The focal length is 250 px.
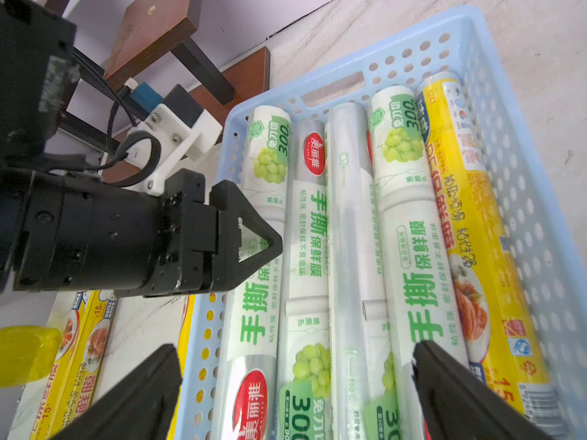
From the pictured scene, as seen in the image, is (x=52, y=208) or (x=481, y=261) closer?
(x=52, y=208)

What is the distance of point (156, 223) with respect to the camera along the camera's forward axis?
0.15 metres

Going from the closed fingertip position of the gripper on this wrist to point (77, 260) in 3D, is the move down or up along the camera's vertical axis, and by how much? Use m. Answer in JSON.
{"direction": "up", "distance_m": 0.030}

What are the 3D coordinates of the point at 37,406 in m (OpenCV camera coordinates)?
(-0.446, 0.302, 0.434)

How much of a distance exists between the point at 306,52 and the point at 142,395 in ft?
1.48

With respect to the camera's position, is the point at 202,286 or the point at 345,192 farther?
the point at 345,192

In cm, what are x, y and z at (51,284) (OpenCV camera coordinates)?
(-11.5, 2.9, 11.8)

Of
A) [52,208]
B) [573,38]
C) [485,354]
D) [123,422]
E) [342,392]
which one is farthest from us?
[573,38]

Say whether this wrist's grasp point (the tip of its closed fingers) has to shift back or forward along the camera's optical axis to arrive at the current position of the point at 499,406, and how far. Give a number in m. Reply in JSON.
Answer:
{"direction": "back", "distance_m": 0.035}

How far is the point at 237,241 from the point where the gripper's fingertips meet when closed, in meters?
0.09

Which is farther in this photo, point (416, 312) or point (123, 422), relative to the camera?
point (416, 312)

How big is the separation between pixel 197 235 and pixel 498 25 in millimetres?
364

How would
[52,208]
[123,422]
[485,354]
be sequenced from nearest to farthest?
[123,422] → [52,208] → [485,354]

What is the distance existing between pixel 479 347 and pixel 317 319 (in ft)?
0.37

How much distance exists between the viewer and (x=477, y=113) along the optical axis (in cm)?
20.3

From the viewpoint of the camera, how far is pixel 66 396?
0.35 m

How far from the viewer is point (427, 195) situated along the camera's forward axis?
20.2 centimetres

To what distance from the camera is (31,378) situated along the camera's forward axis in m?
0.46

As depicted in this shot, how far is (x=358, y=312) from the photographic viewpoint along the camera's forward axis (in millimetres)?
196

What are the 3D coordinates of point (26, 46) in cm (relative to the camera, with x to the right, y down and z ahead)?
(-10.1, -6.1, 9.2)

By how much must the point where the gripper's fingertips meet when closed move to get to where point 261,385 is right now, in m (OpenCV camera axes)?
(-0.027, 0.078, 0.108)

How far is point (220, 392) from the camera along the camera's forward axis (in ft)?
0.67

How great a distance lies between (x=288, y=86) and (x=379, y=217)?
16.3 cm

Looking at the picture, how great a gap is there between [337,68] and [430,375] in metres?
0.24

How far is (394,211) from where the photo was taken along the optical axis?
20.4 centimetres

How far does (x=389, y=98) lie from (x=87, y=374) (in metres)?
0.53

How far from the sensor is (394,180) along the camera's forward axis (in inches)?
8.37
